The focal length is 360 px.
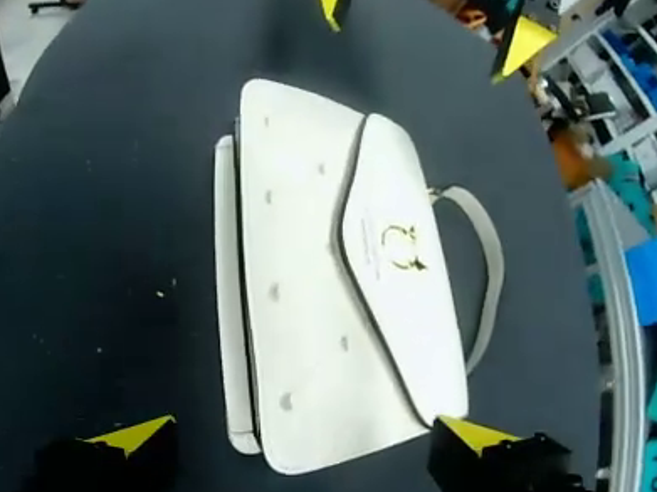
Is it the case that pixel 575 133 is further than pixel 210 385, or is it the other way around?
pixel 575 133

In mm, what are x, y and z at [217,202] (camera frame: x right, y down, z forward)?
(-66, -27, 205)

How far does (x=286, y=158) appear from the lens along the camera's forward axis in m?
0.17

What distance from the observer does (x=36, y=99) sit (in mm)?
177

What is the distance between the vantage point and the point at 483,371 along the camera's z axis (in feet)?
0.86

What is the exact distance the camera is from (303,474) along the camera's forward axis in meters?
0.17

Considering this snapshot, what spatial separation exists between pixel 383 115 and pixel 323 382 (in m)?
0.26

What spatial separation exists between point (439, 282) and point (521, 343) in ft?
0.59

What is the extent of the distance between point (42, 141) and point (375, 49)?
0.35 meters

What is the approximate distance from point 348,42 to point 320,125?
0.740 feet

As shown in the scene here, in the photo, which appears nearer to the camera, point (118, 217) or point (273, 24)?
point (118, 217)

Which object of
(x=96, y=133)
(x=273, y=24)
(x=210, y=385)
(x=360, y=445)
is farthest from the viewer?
(x=273, y=24)

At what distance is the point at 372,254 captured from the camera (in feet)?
0.56

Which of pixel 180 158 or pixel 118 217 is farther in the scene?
pixel 180 158

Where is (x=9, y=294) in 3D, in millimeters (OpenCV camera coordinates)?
(-172, 20, 134)

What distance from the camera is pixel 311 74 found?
0.984 feet

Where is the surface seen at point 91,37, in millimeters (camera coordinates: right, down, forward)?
(-194, -187, 215)

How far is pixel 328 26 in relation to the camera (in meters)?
0.35

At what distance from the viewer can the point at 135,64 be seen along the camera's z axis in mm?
223

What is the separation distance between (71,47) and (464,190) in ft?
1.21

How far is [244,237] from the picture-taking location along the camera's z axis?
150mm

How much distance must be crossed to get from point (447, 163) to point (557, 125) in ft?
6.98

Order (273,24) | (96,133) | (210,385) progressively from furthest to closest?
(273,24) > (96,133) > (210,385)
